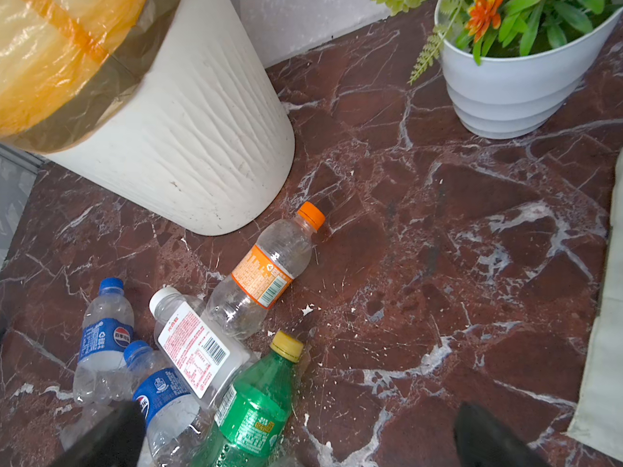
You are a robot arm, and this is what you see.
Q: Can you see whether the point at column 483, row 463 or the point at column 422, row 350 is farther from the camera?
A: Of the two, the point at column 483, row 463 and the point at column 422, row 350, the farther is the point at column 422, row 350.
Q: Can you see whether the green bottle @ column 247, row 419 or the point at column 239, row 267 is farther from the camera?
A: Of the two, the green bottle @ column 247, row 419 and the point at column 239, row 267, the farther is the point at column 239, row 267.
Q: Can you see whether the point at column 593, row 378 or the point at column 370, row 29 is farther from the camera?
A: Of the two, the point at column 593, row 378 and the point at column 370, row 29, the farther is the point at column 370, row 29.
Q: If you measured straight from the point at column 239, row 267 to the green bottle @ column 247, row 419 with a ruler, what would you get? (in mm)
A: Taking depth into account, the point at column 239, row 267 and the green bottle @ column 247, row 419 are 133 millimeters apart.
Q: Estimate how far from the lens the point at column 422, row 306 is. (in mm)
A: The camera sees the point at column 422, row 306 at a depth of 309 millimeters.
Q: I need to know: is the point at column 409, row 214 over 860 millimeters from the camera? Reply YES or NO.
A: NO
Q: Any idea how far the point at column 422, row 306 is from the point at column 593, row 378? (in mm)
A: The point at column 422, row 306 and the point at column 593, row 378 are 126 millimeters apart.
